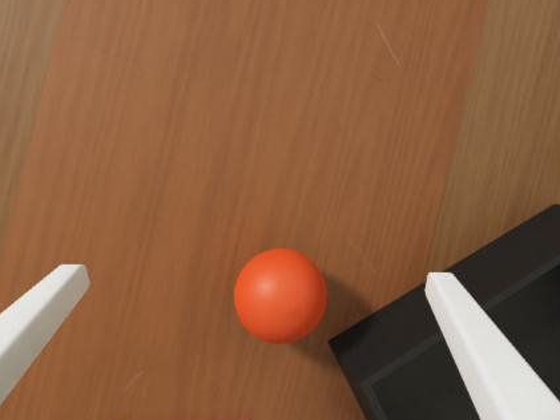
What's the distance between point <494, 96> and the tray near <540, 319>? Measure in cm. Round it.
14 cm

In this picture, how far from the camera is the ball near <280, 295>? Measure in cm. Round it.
16 cm

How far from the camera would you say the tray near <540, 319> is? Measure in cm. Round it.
24 cm

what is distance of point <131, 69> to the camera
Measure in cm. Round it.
18 cm

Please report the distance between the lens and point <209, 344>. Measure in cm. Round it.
20 cm

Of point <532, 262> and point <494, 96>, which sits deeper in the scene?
point <494, 96>

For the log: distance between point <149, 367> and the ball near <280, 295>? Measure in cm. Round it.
8 cm

